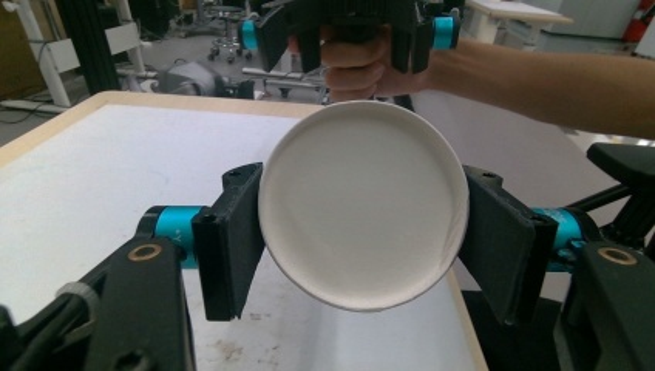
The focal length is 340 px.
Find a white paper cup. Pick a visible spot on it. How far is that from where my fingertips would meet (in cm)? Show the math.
Where the fingertips would meet: pixel (356, 207), depth ≈ 11.4 cm
White paper cup: pixel (365, 189), depth ≈ 8.7 cm
Forward = object depth − fingertip depth = 8.7 − 11.4 = -2.7 cm
Right of the fingertips ≈ 0.0 cm
Down from the fingertips ≈ -0.6 cm
Straight-line distance = √(forward² + right² + down²) = √((-2.7)² + 0.0² + (-0.6)²) = 2.8 cm
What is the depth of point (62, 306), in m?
0.059
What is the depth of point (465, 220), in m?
0.081
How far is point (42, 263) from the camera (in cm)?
28.6
